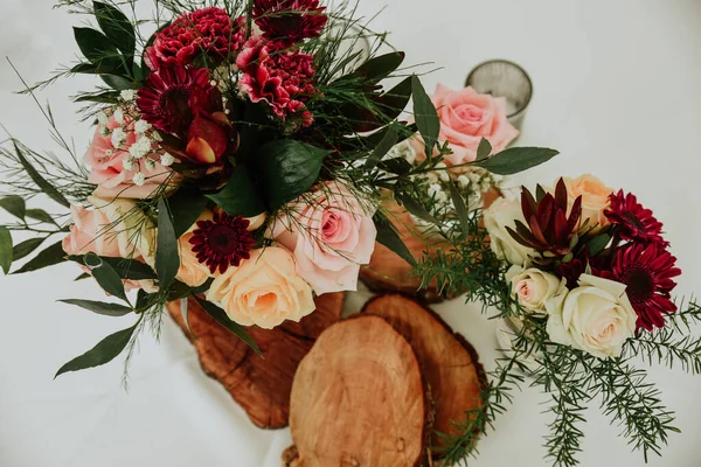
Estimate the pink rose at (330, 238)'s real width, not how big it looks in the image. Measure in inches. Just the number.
2.7
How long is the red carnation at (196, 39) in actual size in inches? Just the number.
2.5
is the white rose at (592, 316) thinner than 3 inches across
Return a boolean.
True
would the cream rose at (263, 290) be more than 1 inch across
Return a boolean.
True
